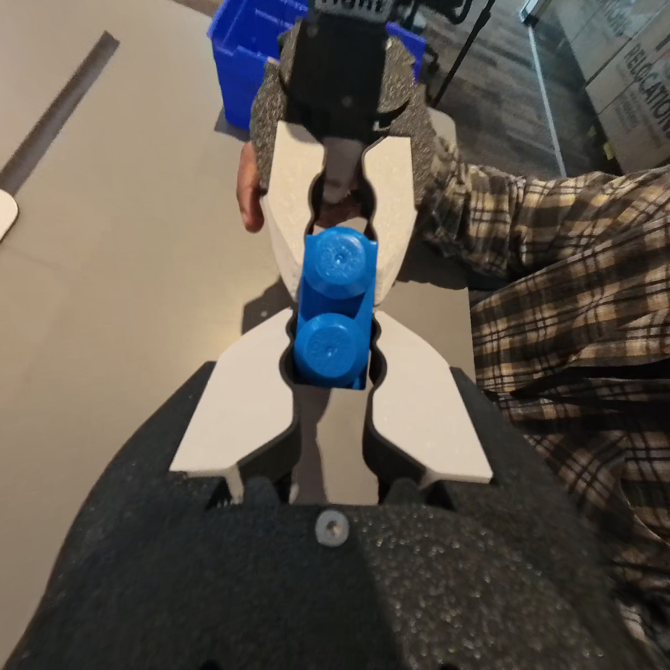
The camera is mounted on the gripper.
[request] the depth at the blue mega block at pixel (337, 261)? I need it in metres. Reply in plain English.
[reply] I'd say 0.095 meters.
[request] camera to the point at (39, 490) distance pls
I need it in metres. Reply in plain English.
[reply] Maybe 0.234 meters.
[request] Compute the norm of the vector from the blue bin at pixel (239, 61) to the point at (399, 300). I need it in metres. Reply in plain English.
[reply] Roughly 0.352 meters in a straight line.
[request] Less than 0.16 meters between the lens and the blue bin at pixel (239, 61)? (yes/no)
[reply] No
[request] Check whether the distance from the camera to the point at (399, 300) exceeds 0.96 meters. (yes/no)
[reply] No
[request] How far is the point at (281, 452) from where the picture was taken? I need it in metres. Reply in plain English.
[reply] Depth: 0.070 meters.
